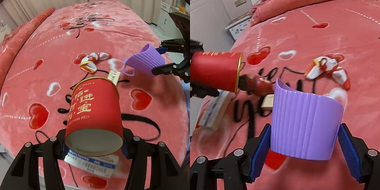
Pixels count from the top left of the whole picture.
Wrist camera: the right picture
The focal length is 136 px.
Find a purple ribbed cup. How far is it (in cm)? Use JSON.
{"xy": [306, 125], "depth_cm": 9.2}
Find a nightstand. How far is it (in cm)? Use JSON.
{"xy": [238, 25], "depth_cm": 135.4}
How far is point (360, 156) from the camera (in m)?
0.071
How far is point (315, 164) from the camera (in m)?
0.153
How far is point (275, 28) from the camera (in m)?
0.525
